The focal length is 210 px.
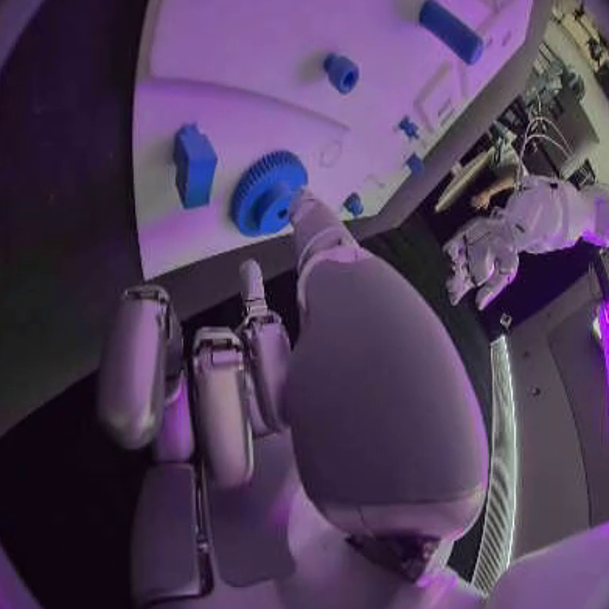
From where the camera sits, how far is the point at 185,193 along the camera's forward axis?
72 mm

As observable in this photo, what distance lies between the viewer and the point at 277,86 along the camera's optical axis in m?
0.073

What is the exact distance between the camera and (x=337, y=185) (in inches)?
8.17

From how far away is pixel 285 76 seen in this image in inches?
2.80

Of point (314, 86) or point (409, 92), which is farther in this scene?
point (409, 92)

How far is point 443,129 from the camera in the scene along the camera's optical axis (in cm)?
23.4

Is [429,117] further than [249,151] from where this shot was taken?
Yes

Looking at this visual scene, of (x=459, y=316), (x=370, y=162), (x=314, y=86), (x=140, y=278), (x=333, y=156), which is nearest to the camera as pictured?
(x=314, y=86)

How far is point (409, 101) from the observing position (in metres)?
0.148

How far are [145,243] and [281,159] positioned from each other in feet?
0.307

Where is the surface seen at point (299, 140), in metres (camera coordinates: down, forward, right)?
(-0.088, 0.123, -0.004)

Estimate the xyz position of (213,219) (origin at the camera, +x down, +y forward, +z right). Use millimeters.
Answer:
(-47, 131, -62)

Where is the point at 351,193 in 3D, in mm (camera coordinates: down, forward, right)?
(-111, 242, 59)

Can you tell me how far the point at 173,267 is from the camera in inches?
5.40

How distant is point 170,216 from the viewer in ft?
0.338

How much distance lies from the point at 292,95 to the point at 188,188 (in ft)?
0.203

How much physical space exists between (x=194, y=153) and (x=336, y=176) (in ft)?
0.504

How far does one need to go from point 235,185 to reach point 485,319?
2960 mm

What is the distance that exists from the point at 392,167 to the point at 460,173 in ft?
4.844

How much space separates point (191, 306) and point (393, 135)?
265 mm

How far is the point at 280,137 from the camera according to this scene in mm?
112

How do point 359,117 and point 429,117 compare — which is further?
point 429,117

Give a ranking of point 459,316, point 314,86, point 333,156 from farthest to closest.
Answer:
1. point 459,316
2. point 333,156
3. point 314,86
